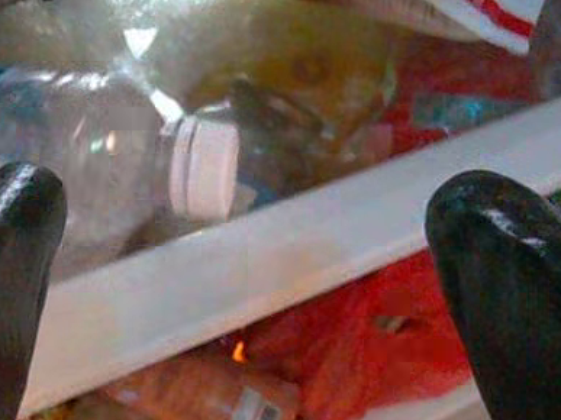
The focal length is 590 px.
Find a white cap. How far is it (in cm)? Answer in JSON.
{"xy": [203, 170], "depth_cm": 16.8}
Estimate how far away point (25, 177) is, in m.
0.096
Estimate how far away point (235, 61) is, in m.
0.342
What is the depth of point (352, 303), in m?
0.330
